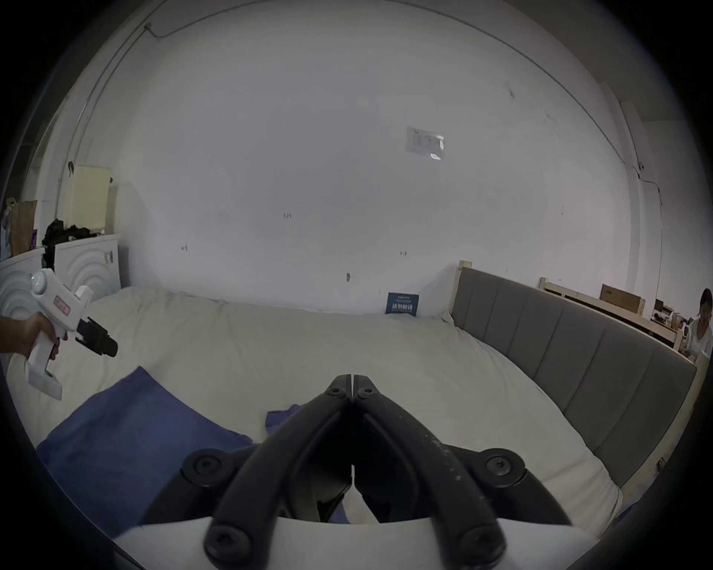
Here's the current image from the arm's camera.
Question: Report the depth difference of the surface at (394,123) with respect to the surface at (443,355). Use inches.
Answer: approximately 9.0 inches

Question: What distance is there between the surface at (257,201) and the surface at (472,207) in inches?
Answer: approximately 46.6 inches

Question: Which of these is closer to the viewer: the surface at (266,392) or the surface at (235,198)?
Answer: the surface at (266,392)

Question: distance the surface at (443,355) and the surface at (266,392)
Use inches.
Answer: approximately 22.8 inches

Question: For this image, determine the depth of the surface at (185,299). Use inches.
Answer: approximately 33.5 inches

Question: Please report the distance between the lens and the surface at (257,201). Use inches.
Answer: approximately 37.3 inches

